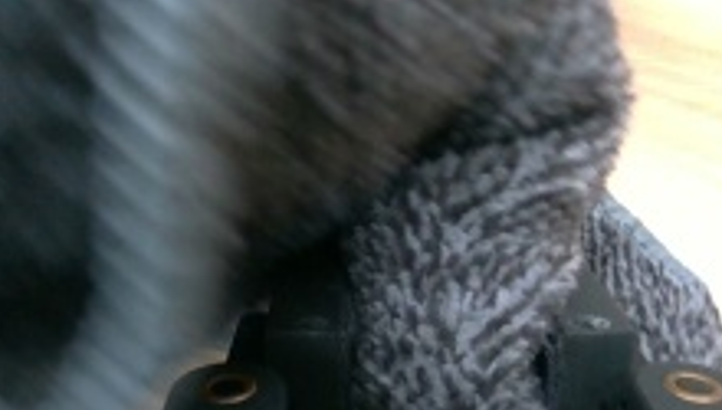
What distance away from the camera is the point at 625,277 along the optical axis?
0.10 metres

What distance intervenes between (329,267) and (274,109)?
0.02 m

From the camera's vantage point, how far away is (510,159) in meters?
0.09

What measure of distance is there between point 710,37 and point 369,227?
0.09m

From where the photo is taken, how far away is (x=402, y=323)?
0.08m

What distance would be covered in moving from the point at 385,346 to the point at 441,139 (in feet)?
0.09

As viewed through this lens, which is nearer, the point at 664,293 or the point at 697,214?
the point at 664,293

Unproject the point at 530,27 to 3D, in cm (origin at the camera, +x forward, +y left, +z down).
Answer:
(8.8, -2.1, -2.2)

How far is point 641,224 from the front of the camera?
125mm

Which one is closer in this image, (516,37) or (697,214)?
(516,37)

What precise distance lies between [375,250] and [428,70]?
23 mm

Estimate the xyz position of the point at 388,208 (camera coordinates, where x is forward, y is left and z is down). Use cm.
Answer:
(8.7, -0.3, 0.0)

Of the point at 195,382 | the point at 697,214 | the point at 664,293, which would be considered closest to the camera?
the point at 195,382

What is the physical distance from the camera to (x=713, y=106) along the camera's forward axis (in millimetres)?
134

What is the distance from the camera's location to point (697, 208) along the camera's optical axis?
0.13 meters

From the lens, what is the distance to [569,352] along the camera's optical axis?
75mm

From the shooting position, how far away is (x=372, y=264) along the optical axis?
0.08m

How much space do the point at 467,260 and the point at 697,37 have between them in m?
0.09

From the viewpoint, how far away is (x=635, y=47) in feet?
0.47

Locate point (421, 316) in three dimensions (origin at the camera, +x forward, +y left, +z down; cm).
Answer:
(7.8, -0.7, 1.2)

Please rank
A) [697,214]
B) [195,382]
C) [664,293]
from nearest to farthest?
1. [195,382]
2. [664,293]
3. [697,214]
